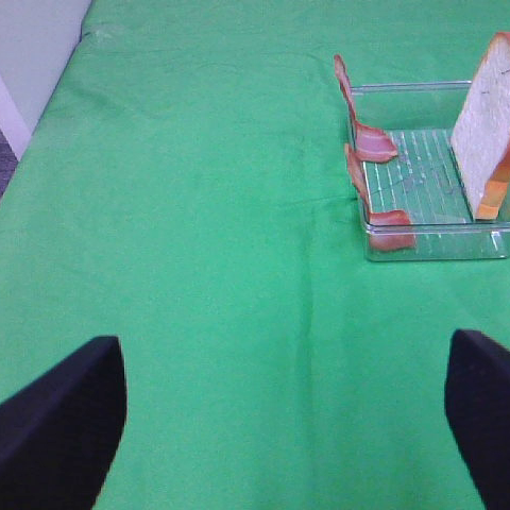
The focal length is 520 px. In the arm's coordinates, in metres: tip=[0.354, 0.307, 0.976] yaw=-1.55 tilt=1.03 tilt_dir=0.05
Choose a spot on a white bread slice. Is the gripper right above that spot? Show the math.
White bread slice: at (502, 112)
Where the gripper would land: below the image
Gap right in the image: about 0.166 m
Gap up in the image: about 0.281 m
Image right, in the arm's axes = (cos(yaw), sin(yaw)) = (cos(-1.55), sin(-1.55)) = (0.021, -1.000)
Image up, in the arm's axes = (-sin(yaw), cos(yaw)) = (1.000, 0.021)
Move = gap right * image right + gap up * image up = 0.166 * (0.021, -1.000) + 0.281 * (1.000, 0.021) = (0.284, -0.160) m
Target = tip + move = (0.354, 0.307) + (0.284, -0.160) = (0.638, 0.147) m
Distance to move = sqrt(0.284^2 + (-0.160)^2) = 0.326 m
Lined up (within 0.02 m)? 0.326 >= 0.02, so no
